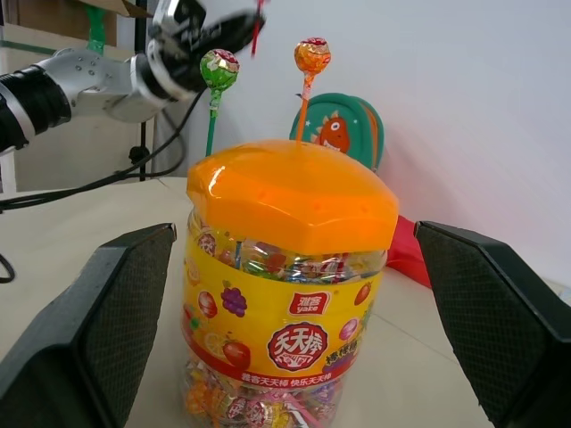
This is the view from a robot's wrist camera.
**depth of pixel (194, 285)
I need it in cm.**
It's 22.4 cm away.

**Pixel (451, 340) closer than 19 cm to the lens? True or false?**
True

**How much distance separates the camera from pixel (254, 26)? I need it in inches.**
Roughly 13.6 in from the viewpoint.

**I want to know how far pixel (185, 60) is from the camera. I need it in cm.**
Its depth is about 35.1 cm.

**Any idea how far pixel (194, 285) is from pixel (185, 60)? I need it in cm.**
Close to 23.9 cm.

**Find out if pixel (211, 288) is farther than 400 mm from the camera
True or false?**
False

